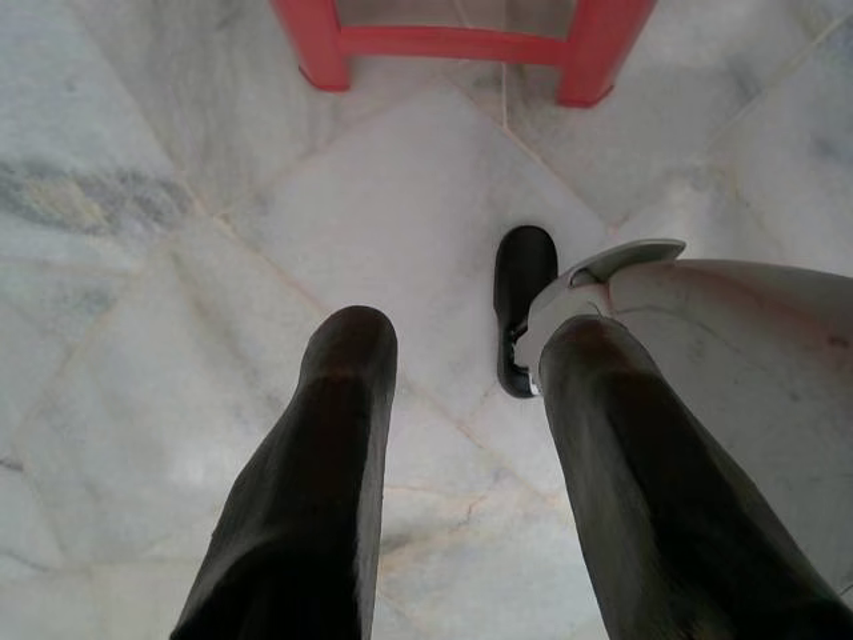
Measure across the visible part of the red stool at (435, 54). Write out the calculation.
True span ≈ 30.8 cm
Edge pixels: (297, 54), (627, 54)
Span in pixels = 627 − 297 = 330 px
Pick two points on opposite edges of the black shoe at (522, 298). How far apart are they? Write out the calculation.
True span ≈ 19.5 cm
Edge pixels: (512, 395), (531, 227)
Span in pixels = √((531 − 512)² + (395 − 227)²) = 169 px
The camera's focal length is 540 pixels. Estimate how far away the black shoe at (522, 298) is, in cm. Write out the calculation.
Depth = focal length × true span / span in pixels = 540 × 19.5 / 169 = 62.3 cm
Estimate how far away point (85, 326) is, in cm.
67.8
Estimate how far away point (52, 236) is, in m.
0.663
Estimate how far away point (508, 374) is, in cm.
62.0
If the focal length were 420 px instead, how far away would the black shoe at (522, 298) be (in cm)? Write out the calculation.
Depth = focal length × true span / span in pixels = 420 × 19.5 / 169 = 48.5 cm
